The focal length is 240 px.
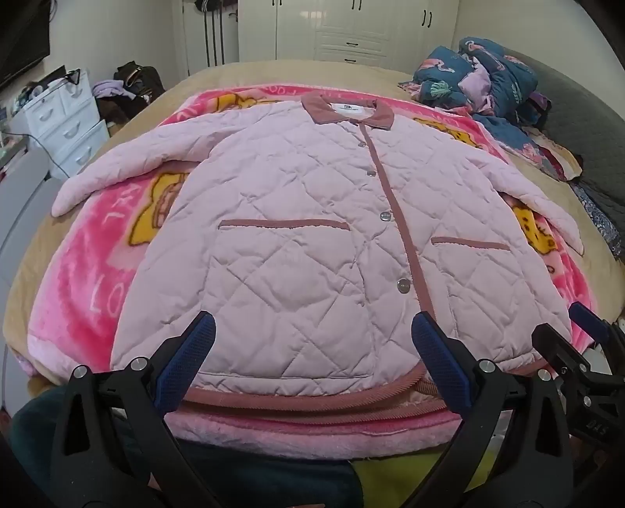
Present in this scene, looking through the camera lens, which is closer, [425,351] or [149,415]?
[149,415]

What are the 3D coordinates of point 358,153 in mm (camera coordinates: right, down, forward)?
(83, -171, 401)

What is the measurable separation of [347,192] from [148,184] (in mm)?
342

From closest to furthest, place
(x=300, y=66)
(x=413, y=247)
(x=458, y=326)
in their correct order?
1. (x=458, y=326)
2. (x=413, y=247)
3. (x=300, y=66)

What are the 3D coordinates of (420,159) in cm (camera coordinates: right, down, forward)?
(20.6, -17.1, 40.6)

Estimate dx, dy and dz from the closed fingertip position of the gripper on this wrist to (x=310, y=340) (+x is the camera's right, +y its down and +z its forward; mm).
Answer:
(-1, 39, 54)

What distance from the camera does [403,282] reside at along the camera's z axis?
0.23 m

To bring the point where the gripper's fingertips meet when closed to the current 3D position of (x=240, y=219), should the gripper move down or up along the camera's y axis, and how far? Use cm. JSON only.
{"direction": "up", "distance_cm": 6.8}

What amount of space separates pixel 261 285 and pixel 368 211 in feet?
0.53

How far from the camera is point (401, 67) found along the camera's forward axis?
2048 millimetres

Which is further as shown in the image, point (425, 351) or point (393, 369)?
point (393, 369)

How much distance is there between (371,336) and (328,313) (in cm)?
4.3

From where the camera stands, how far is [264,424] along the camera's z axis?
163 mm

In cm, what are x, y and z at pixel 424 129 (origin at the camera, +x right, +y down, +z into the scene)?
(28.0, -29.9, 50.5)

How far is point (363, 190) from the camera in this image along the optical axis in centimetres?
32.5

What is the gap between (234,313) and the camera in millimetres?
192

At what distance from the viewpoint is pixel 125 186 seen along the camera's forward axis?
1.107 ft

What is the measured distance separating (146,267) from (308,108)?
0.48 meters

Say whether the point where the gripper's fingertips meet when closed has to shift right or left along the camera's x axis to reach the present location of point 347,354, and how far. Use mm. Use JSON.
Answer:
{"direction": "right", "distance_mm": 29}

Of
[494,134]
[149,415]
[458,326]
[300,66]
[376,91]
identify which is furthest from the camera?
[300,66]

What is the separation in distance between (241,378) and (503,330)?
0.26 metres

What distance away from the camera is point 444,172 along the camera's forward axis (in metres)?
0.38

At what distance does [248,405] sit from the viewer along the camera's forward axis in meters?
0.16

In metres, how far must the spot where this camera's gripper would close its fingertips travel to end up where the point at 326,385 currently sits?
0.09

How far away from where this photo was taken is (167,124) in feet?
1.54

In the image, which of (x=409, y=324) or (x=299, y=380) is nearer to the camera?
(x=299, y=380)

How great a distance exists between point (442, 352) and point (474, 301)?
0.18m
